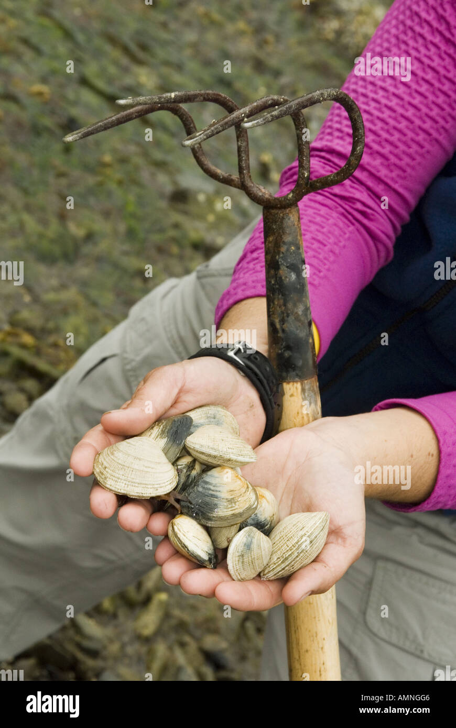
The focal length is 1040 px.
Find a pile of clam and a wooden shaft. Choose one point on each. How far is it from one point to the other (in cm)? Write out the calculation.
Pile of clam: pixel (211, 494), depth ≈ 69.5 cm
Wooden shaft: pixel (299, 414), depth ≈ 74.6 cm
Gap in the image plane ≈ 8.1 cm
Depth gap = 74.6 - 69.5 = 5.1 cm
Distance = sqrt(gap in the image plane^2 + depth gap^2) = sqrt(8.1^2 + 5.1^2) = 9.6 cm
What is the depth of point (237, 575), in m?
0.675
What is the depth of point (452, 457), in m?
0.733
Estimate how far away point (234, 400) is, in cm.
75.6
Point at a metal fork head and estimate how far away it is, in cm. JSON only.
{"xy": [242, 139], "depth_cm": 67.2}
